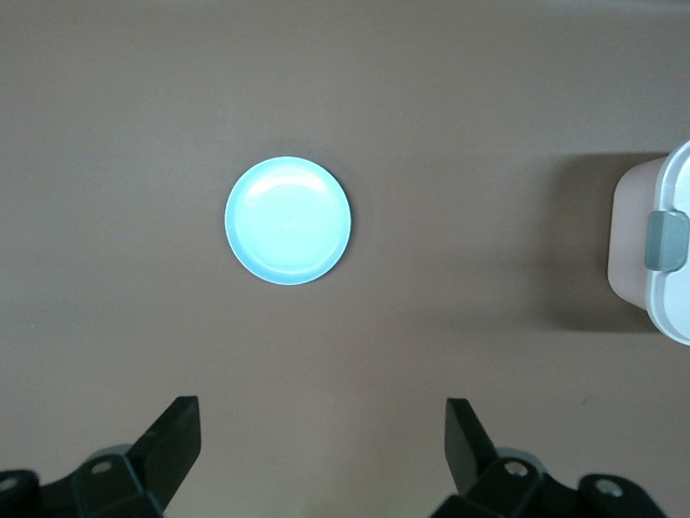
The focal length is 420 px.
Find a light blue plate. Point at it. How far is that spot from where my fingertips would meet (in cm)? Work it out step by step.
Where the fingertips would meet: at (322, 421), depth ≈ 16.4 cm
Light blue plate: at (288, 220), depth ≈ 61.9 cm
Ahead = object depth − fingertip depth = 61.9 − 16.4 = 45.5 cm
Right of the fingertips ≈ -7.9 cm
Down from the fingertips ≈ -12.6 cm
Distance = √(ahead² + right² + down²) = √(45.5² + (-7.9)² + (-12.6)²) = 47.9 cm
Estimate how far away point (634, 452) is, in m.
0.64
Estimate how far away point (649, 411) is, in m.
0.63
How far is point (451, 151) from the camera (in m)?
0.60
